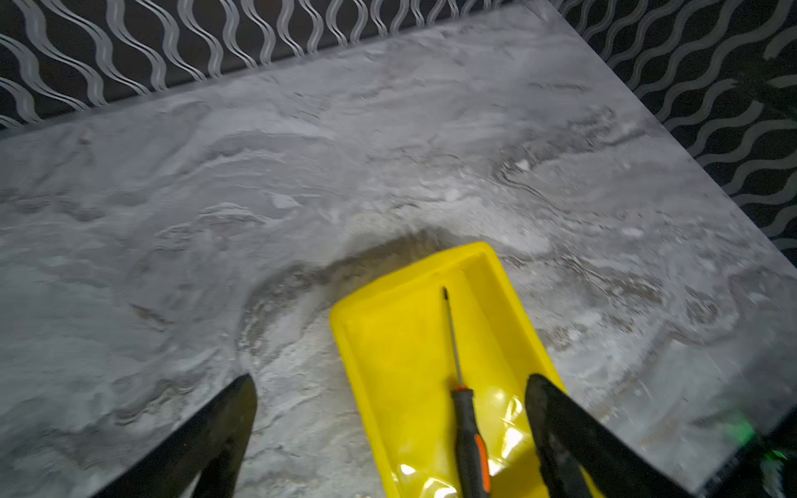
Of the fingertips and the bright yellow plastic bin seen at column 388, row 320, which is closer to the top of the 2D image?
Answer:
The bright yellow plastic bin seen at column 388, row 320.
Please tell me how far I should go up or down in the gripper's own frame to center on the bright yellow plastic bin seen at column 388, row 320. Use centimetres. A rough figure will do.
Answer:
Down 14 centimetres.
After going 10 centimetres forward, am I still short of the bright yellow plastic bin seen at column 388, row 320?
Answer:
Yes.
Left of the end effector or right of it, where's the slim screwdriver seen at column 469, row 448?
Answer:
Right.
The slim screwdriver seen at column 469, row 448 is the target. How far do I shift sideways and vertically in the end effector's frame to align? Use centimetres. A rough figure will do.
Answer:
Right 7 centimetres, down 20 centimetres.
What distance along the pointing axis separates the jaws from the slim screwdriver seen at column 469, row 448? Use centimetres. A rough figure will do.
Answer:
9 centimetres.
